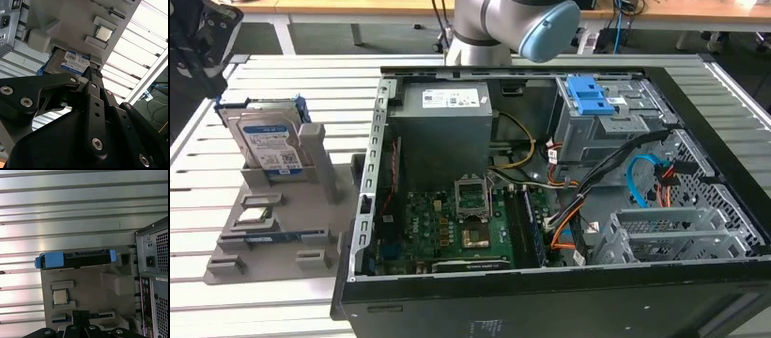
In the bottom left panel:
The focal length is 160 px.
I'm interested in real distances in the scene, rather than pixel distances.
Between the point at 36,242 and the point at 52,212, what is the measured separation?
0.279ft

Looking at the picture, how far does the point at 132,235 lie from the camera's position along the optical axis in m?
0.40

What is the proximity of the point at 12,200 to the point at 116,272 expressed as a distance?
0.31 m

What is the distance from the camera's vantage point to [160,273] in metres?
0.32

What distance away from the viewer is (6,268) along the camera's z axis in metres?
0.36

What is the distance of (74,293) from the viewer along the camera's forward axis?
1.192 feet

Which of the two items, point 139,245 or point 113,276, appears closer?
point 113,276

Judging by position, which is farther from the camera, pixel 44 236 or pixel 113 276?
pixel 44 236

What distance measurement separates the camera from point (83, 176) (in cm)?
39.4

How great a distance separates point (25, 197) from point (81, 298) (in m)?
0.28

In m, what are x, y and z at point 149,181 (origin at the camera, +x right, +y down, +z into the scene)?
(0.166, -0.185, 0.415)

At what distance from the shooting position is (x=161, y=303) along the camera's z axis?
11.88 inches

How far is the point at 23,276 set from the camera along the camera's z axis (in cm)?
36.1

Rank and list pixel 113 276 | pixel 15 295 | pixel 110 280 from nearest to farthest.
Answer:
pixel 113 276
pixel 110 280
pixel 15 295

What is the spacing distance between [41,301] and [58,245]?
0.466 feet

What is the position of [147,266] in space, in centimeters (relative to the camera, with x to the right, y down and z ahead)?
(14.6, 3.0, 36.7)

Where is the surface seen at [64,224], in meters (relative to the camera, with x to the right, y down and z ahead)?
(-0.048, -0.073, 0.381)

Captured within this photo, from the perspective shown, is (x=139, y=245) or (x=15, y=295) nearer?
(x=15, y=295)

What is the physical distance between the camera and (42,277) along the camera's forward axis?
35.8 cm

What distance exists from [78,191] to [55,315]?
1.006ft

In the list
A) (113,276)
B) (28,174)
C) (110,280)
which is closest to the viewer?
(113,276)

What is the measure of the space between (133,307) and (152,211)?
243 millimetres

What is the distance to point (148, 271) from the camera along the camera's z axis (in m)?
0.36
